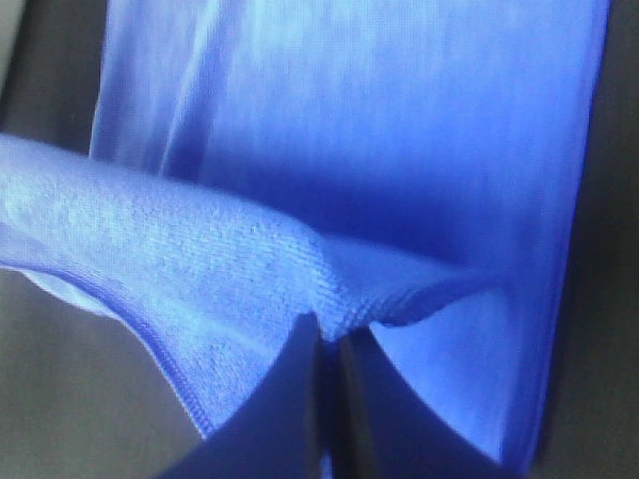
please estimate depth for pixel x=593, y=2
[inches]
7.0 in.
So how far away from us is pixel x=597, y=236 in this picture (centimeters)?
18.4 cm.
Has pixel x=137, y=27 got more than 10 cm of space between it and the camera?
Yep.
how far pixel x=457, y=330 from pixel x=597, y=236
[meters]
0.062 m.
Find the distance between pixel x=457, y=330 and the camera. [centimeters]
21.1 cm.
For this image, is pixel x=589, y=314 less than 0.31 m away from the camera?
Yep.
